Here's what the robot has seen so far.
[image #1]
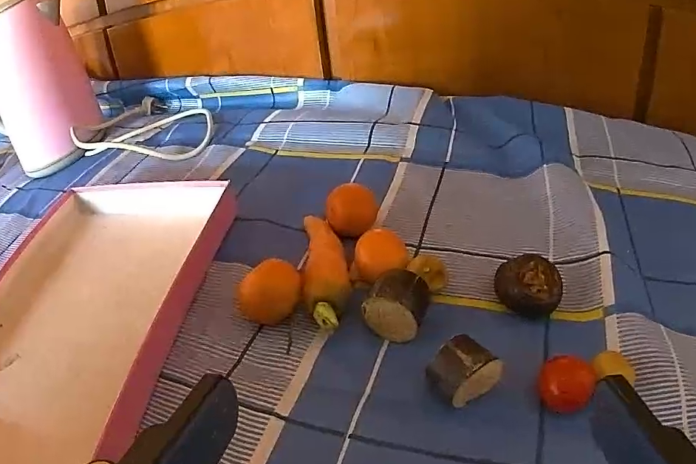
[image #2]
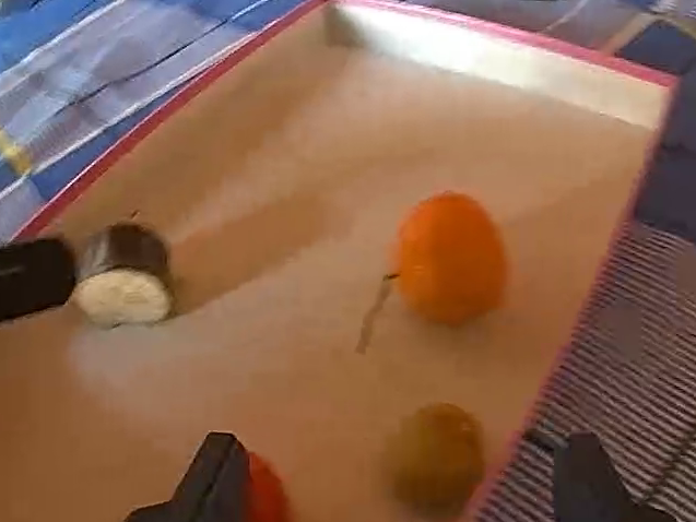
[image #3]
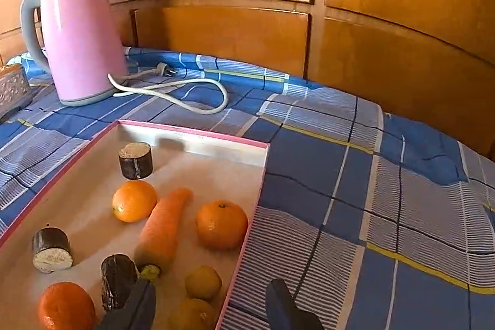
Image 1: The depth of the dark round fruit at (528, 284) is 0.27 meters.
